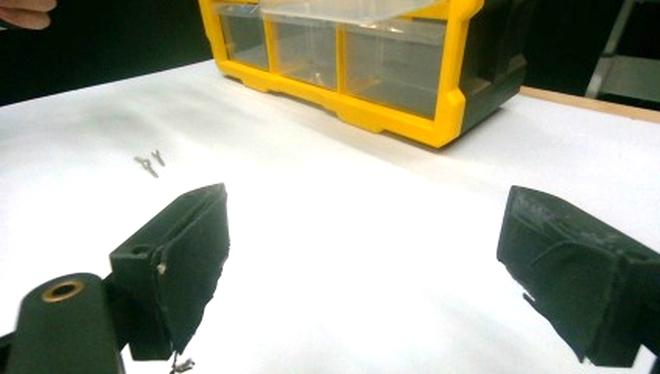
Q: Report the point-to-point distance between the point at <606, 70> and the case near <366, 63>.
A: 44.8 inches
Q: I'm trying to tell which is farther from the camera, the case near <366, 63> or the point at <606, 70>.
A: The point at <606, 70>
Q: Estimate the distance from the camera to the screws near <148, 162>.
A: 12.3 inches
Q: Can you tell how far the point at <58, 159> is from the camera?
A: 12.8 inches
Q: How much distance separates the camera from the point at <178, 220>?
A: 2.9 inches
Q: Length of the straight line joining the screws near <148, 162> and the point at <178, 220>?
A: 10.8 inches
